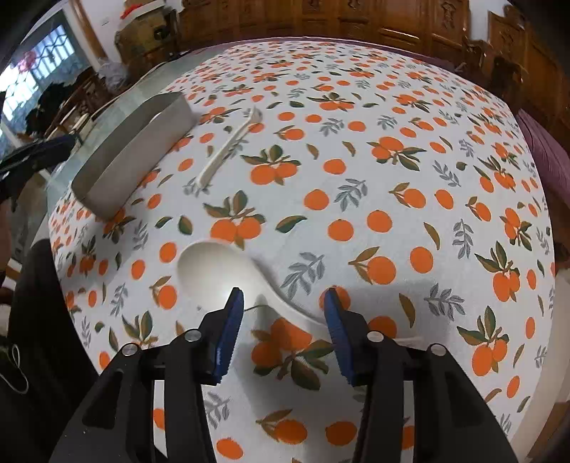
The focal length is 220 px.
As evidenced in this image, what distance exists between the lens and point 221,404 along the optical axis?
120mm

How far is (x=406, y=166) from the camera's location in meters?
0.182

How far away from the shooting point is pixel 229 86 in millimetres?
328

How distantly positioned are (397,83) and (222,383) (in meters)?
0.455

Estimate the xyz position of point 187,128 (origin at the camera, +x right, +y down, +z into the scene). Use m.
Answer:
(-0.139, -0.163, 0.267)

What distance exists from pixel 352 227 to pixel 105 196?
0.278m

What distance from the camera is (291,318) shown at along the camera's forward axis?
140 mm

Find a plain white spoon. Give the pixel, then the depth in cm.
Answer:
(228, 271), 14.7 cm

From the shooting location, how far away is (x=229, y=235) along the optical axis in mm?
179

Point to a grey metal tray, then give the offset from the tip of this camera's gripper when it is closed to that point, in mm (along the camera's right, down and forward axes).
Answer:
(132, 157), offset (-190, -140, 83)

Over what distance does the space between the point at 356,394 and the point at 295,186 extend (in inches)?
6.74

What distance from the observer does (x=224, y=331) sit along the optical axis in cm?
8.2

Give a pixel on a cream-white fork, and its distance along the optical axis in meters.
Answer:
(228, 146), 0.231 meters

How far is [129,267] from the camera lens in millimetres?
184

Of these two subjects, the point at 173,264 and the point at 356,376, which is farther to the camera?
the point at 173,264

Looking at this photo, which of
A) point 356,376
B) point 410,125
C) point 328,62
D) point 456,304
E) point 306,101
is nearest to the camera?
point 356,376

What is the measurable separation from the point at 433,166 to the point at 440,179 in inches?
0.72

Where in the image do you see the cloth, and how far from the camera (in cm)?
(356,221), 16.6 cm

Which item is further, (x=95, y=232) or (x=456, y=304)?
(x=95, y=232)

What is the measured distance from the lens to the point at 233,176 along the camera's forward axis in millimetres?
209

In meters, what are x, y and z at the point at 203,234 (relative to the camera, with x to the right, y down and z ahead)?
(-0.071, -0.005, 0.184)
